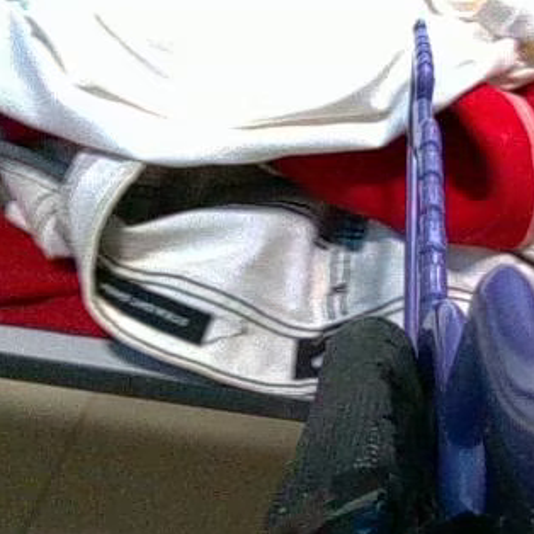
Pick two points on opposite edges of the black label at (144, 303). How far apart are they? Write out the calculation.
True span: about 4.6 cm
Opposite edges: (98, 283), (204, 331)
Apparent span = sqrt((204 - 98)^2 + (331 - 283)^2) = 116 px
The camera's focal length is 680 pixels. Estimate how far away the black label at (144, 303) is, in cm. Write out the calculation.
Distance = focal length * true span / apparent span = 680 * 4.6 / 116 = 27.0 cm
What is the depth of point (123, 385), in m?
0.292
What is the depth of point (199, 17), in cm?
29.0
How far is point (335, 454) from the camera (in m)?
0.064
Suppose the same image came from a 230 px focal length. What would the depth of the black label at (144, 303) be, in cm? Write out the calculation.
Distance = focal length * true span / apparent span = 230 * 4.6 / 116 = 9.1 cm
